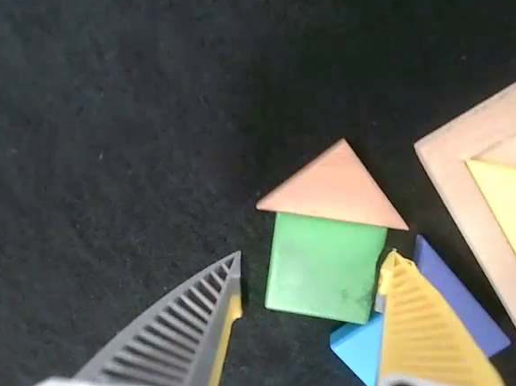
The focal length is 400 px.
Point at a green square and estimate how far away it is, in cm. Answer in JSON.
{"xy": [321, 270], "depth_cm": 13.2}
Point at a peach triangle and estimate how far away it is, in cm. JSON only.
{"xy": [332, 184], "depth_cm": 12.5}
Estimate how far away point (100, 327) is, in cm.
15.3
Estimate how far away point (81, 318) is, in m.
0.15
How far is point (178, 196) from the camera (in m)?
0.13
